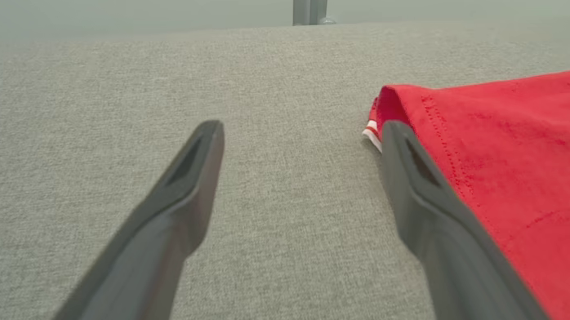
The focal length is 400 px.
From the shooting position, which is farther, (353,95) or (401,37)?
(401,37)

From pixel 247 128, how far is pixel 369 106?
0.090 meters

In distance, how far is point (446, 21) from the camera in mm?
432

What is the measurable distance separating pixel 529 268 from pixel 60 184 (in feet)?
0.804

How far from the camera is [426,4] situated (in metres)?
0.754

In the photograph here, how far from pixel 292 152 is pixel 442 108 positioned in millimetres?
93

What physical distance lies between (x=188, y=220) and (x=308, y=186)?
147 millimetres

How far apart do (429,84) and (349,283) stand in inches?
7.43

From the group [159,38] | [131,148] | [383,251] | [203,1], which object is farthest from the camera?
[203,1]

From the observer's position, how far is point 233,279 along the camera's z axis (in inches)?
7.36

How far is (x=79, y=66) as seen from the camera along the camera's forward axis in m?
0.328

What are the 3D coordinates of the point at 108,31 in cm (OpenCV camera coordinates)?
(-31.0, -22.5, 67.4)

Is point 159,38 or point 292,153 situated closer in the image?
point 292,153

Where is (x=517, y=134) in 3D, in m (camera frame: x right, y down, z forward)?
(0.134, -0.015, 0.226)

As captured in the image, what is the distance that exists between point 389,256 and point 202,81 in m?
0.192

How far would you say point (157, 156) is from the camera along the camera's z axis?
24.1cm

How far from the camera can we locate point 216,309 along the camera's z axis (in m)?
0.178

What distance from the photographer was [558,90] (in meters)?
0.239

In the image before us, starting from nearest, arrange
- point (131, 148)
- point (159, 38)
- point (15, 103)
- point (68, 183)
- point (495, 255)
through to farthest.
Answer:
1. point (495, 255)
2. point (68, 183)
3. point (131, 148)
4. point (15, 103)
5. point (159, 38)

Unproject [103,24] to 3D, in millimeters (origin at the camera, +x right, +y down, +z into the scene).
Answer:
(-314, -234, 664)

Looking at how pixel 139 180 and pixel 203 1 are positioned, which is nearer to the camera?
pixel 139 180

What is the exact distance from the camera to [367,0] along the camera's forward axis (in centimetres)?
72.8

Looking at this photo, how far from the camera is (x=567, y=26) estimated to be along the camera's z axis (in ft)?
1.420
